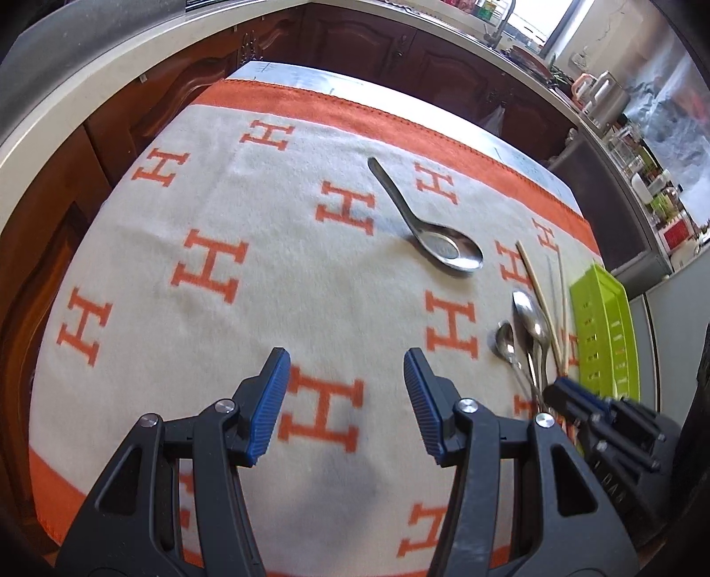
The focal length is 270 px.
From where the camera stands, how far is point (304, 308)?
0.545 feet

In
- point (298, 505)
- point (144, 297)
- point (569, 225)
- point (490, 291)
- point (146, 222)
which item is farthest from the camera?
point (569, 225)

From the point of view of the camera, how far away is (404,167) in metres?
0.253

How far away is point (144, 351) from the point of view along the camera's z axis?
12.7 centimetres

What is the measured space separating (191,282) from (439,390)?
15.2 centimetres

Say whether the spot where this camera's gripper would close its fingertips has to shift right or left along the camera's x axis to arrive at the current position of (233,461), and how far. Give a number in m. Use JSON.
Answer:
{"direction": "left", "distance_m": 0.033}

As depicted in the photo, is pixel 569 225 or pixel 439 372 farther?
pixel 569 225

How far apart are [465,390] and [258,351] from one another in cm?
14.1

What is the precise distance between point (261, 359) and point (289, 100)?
28.3cm

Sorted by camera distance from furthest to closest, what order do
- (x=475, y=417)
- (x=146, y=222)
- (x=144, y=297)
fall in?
(x=146, y=222)
(x=144, y=297)
(x=475, y=417)

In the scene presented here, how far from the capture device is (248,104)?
0.248 m

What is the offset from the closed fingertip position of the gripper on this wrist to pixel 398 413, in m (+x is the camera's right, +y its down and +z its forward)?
(0.031, 0.048, 0.020)

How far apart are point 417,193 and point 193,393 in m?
0.238

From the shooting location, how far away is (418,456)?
0.461 ft

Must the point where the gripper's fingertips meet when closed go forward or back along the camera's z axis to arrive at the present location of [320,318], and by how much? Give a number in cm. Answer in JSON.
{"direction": "forward", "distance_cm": 3.6}

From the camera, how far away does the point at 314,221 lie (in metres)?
0.197

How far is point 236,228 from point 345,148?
136 millimetres

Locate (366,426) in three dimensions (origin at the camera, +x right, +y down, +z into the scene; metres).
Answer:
(0.011, 0.087, 0.143)

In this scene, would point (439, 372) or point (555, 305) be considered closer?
point (439, 372)

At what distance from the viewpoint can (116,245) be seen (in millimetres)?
147

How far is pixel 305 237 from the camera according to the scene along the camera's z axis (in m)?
0.189

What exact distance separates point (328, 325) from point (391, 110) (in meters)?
0.304

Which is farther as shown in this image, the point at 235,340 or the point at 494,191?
the point at 494,191

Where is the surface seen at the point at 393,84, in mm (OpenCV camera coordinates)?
(159, -670, 763)

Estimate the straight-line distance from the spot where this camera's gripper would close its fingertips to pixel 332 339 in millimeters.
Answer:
33

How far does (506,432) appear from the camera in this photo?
6.2 centimetres

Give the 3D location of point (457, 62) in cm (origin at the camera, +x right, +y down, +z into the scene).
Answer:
(36.4, -71.6, 64.0)
